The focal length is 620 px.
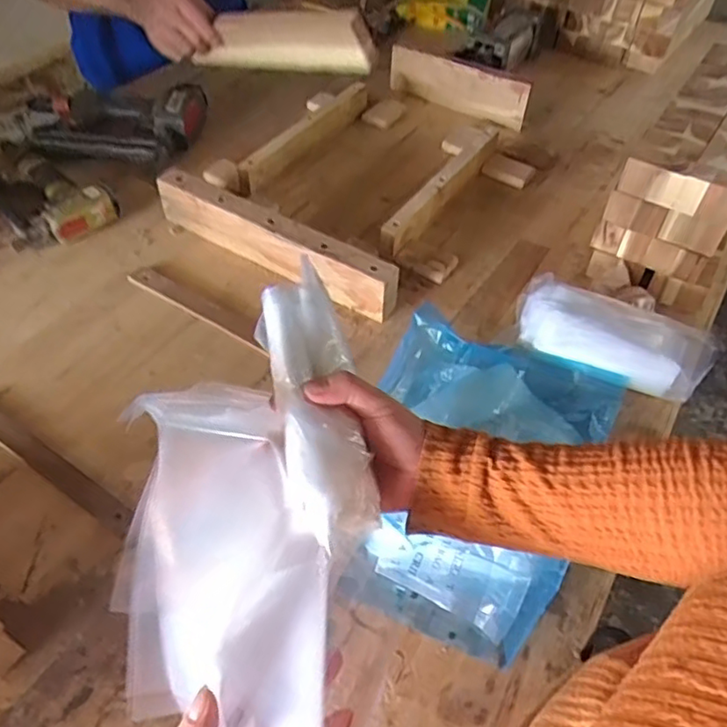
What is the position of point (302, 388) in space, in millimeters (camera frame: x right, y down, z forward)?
(-39, 16, 392)

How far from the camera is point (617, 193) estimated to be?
2.292 ft

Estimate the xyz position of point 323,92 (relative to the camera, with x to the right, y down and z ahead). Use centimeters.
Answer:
(-6.6, -45.0, 102.6)

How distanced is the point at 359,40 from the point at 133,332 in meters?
0.42

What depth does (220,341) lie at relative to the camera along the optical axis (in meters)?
0.69

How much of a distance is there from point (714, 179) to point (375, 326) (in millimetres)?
388

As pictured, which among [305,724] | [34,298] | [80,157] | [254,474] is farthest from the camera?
[80,157]

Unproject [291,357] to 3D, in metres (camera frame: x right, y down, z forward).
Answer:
(-0.047, -0.004, 0.402)

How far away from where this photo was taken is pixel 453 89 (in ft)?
3.32

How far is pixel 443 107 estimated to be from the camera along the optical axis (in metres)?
1.04

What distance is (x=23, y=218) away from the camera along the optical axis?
31.56 inches

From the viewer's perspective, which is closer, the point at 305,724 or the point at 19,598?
the point at 305,724

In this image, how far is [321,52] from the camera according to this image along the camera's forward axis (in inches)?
29.31

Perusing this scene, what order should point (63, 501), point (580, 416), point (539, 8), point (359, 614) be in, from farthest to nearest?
point (539, 8), point (580, 416), point (63, 501), point (359, 614)

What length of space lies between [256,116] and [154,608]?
3.216ft

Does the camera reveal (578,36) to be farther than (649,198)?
Yes

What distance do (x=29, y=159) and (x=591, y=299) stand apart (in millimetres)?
772

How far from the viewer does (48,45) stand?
150.8 centimetres

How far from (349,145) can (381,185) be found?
0.09 metres

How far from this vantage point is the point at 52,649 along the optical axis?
49.7 cm

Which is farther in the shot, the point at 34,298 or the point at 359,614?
the point at 34,298

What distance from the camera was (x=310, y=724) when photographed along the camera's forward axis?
32.5 centimetres

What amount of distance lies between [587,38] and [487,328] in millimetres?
728
